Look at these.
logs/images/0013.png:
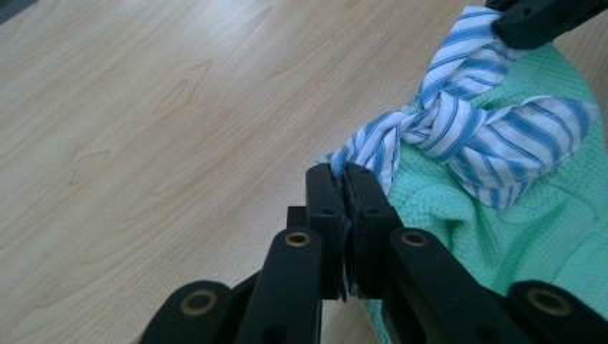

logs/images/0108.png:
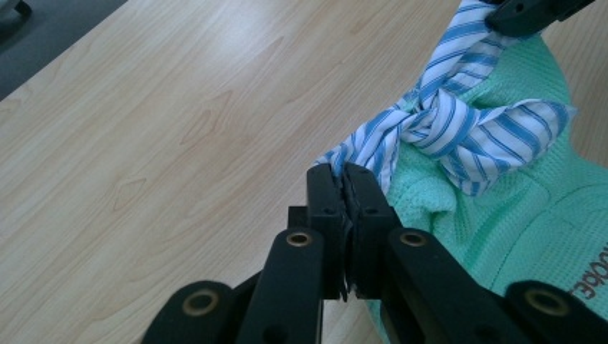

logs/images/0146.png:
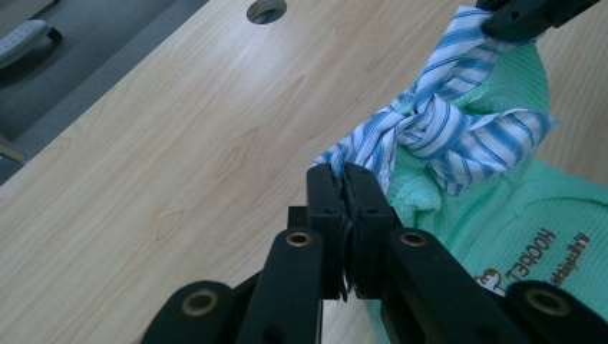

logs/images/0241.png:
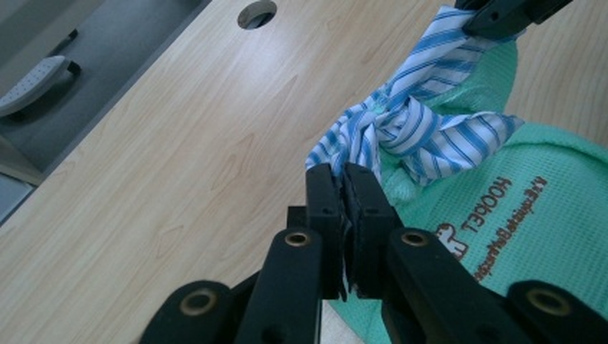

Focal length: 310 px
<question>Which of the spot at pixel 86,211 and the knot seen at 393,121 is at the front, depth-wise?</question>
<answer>knot seen at 393,121</answer>
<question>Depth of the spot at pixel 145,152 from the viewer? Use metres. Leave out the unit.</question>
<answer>0.305</answer>
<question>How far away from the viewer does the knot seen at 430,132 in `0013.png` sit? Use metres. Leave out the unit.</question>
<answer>0.099</answer>
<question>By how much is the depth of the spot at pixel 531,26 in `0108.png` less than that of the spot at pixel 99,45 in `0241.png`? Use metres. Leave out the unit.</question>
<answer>1.337</answer>
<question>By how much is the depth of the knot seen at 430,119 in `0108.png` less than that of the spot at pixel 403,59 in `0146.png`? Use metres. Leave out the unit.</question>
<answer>0.197</answer>
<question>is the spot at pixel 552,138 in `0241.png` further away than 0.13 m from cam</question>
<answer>yes</answer>
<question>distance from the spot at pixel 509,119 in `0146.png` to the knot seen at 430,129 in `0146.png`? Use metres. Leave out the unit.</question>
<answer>0.032</answer>
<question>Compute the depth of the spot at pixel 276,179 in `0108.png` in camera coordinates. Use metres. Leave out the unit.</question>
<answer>0.223</answer>
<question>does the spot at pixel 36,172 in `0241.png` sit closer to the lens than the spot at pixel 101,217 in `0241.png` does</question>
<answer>no</answer>
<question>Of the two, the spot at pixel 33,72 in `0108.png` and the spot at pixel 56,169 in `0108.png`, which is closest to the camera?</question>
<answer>spot at pixel 56,169 in `0108.png`</answer>
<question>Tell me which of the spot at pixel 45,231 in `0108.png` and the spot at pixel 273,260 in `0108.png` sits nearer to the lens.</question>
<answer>spot at pixel 273,260 in `0108.png`</answer>
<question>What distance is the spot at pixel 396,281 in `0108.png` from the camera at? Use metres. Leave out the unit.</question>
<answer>0.065</answer>
